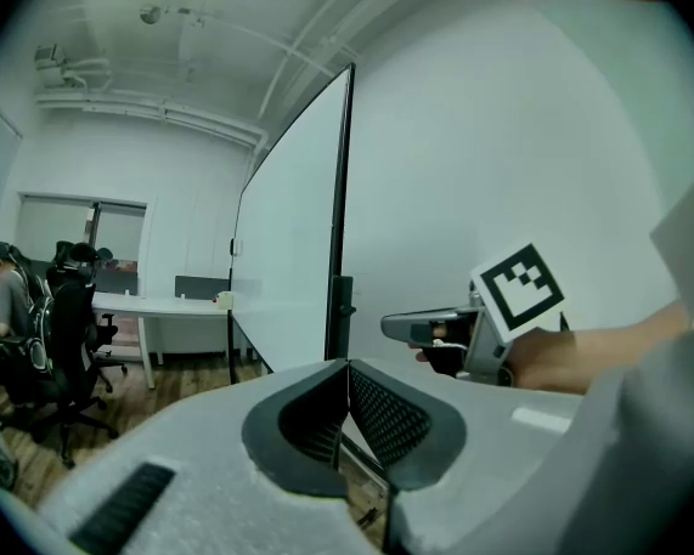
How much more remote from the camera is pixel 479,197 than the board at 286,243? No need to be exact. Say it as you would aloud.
one hundred ten millimetres
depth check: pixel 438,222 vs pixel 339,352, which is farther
pixel 438,222
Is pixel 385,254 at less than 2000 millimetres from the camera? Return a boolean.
true
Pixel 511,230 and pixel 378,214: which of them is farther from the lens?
pixel 378,214
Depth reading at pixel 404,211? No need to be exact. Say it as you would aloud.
eight hundred thirteen millimetres
